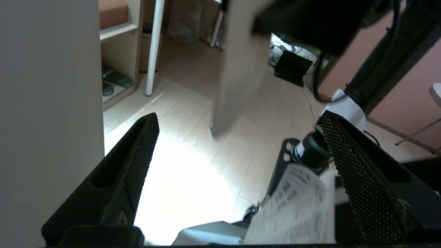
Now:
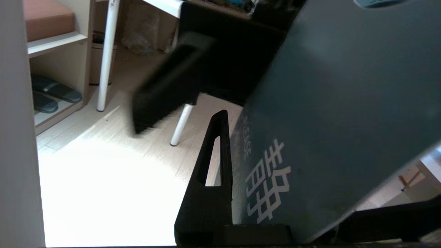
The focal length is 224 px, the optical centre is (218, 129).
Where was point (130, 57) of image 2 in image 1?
[174, 46]
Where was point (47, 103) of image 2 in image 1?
[105, 87]
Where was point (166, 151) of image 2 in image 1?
[206, 134]
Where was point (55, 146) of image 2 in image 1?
[112, 125]
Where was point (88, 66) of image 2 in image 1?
[138, 54]
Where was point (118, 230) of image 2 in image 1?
[163, 200]
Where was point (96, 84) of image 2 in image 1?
[145, 71]
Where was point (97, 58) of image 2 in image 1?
[145, 47]
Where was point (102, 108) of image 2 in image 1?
[149, 93]
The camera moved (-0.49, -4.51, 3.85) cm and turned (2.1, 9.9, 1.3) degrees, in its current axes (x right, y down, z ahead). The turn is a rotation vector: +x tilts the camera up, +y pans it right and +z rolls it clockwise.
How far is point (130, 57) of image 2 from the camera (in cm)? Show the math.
Match in image 1: (174, 46)
Lens distortion: small
Corrected for the turn = (174, 46) rotated by (-2.1, -9.9, -1.3) degrees = (131, 53)
Disparity in y = 53 - 57 = -4 px, too small to triangulate
Depth by eye ≈ 190.6 cm
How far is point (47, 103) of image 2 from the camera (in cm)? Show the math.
Match in image 1: (105, 87)
Lens distortion: small
Corrected for the turn = (105, 87) rotated by (-2.1, -9.9, -1.3) degrees = (51, 95)
Disparity in y = 95 - 103 = -8 px, too small to triangulate
Depth by eye ≈ 110.1 cm
